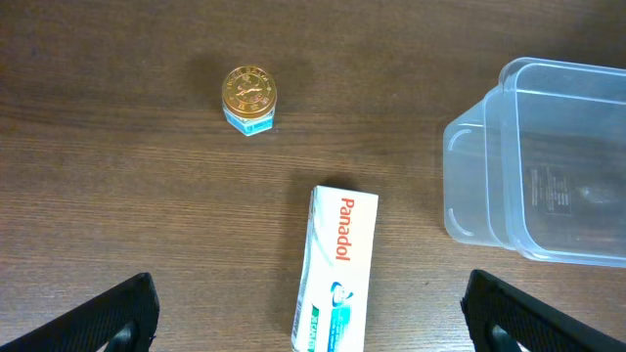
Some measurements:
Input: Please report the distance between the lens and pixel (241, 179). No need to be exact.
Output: 27 cm
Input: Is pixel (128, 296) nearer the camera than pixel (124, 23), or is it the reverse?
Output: Pixel (128, 296)
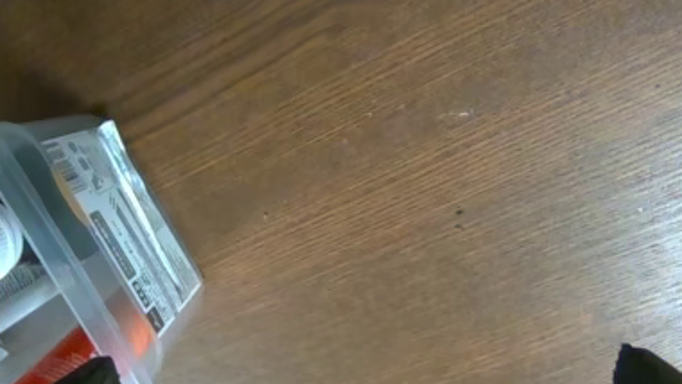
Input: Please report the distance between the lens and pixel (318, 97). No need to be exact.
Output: 27 cm
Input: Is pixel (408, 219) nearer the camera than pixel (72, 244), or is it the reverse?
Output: Pixel (72, 244)
